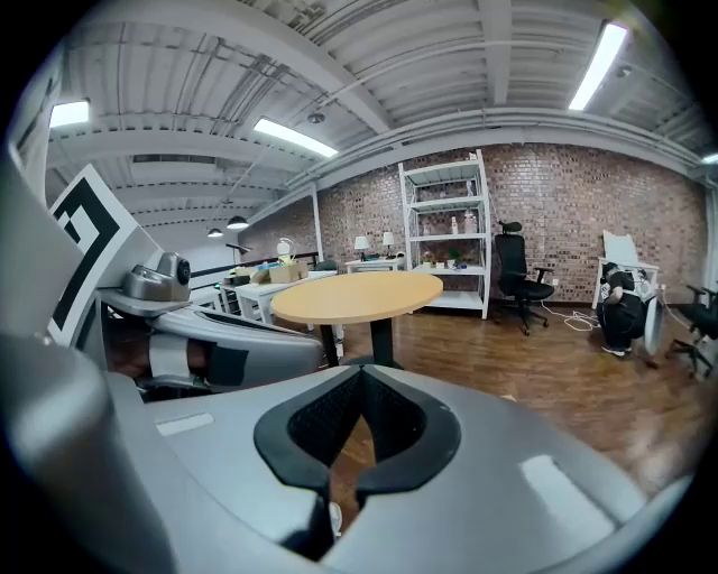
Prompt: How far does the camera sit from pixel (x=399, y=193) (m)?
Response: Around 2.586 meters.

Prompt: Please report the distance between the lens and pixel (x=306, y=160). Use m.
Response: Around 3.033 meters.

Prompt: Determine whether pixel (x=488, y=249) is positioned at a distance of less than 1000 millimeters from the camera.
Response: No.

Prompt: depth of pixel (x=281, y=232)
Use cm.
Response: Around 451.3 centimeters.

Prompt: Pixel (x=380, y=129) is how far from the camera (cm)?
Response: Around 188.4 centimeters.

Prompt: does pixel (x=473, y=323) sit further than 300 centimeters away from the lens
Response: No.

